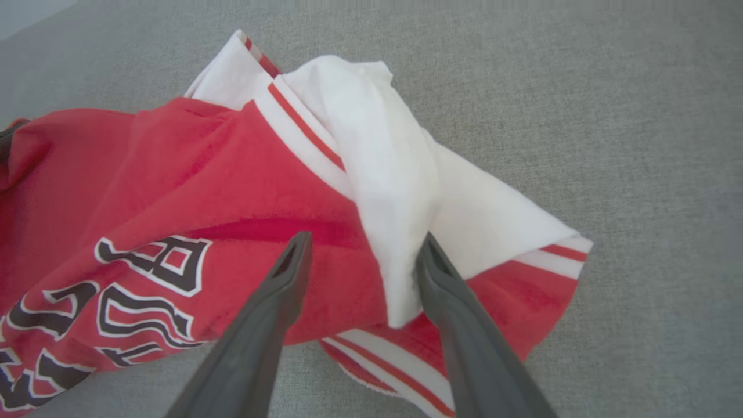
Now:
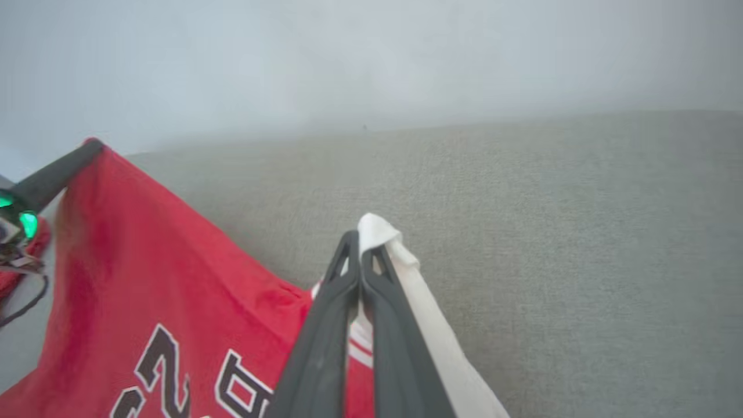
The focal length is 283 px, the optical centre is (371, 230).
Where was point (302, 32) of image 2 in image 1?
out of view
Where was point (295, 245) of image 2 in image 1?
[175, 40]
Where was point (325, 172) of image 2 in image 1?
out of view
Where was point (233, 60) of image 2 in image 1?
out of view
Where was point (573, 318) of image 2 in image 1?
[518, 17]
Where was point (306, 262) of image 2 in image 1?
[189, 51]
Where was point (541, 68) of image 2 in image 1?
out of view
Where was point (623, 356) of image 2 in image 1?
[581, 43]
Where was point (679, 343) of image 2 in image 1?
[649, 19]
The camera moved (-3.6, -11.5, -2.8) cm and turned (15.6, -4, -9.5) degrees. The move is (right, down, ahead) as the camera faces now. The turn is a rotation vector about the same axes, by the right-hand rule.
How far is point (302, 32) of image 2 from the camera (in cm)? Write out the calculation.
Match in image 1: out of view, so can't triangulate
Depth by eye ≈ 40.1 cm
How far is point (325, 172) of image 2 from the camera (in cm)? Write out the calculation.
Match in image 1: out of view, so can't triangulate
Depth by eye ≈ 33.0 cm
